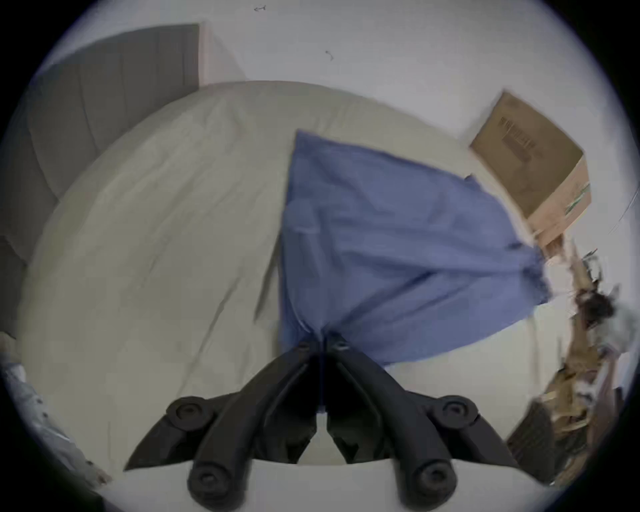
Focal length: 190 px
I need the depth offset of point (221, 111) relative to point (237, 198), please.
about 0.099 meters
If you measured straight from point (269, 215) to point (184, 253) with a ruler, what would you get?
about 0.093 meters
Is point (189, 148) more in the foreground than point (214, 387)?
no
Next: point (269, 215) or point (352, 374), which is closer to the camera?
point (352, 374)
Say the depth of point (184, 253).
about 0.144 meters
